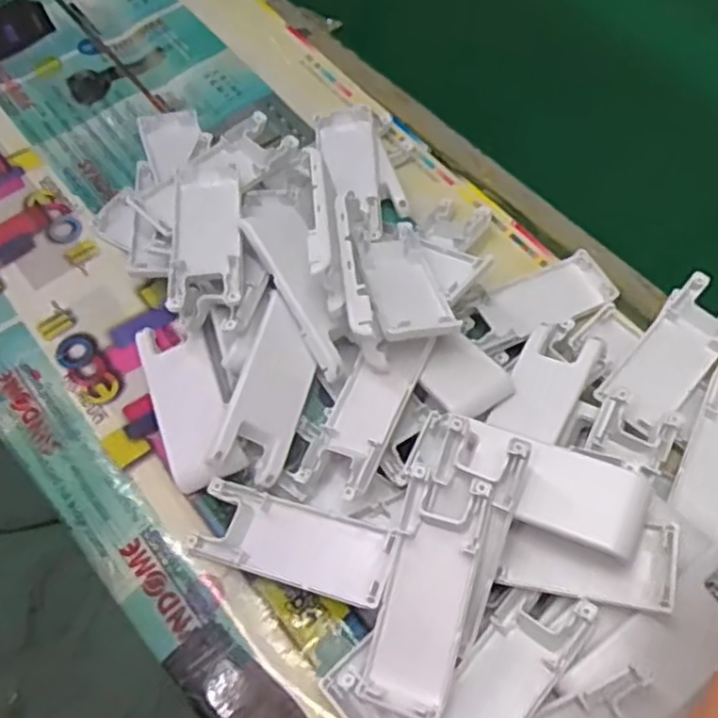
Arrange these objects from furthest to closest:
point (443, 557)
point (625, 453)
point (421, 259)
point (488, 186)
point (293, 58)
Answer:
1. point (293, 58)
2. point (488, 186)
3. point (421, 259)
4. point (625, 453)
5. point (443, 557)

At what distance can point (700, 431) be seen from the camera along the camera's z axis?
0.398m

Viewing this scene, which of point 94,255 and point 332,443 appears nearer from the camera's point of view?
point 332,443

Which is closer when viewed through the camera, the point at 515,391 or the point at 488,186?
the point at 515,391

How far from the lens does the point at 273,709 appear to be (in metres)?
0.356

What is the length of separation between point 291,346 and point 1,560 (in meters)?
0.938

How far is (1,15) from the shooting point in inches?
23.47

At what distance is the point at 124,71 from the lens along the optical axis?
56.6 centimetres

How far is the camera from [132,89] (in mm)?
552

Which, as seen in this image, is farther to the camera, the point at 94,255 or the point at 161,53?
the point at 161,53

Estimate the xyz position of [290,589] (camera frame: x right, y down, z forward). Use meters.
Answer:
(-0.034, 0.115, 0.382)

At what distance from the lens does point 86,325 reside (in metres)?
0.457

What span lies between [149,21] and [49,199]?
18.5 centimetres

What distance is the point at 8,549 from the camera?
3.789 ft

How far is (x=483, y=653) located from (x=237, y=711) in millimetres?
117

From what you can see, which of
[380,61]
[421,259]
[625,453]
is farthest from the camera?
[380,61]

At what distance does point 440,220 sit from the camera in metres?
0.486

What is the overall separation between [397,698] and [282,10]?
0.498 metres

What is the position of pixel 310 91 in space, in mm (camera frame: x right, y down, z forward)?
(-35, -196, 546)

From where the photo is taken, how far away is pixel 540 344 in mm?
411

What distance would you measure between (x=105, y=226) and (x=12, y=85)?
172 mm

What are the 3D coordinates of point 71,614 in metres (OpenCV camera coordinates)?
(-0.422, 0.375, 1.125)

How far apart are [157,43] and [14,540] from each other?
2.835ft
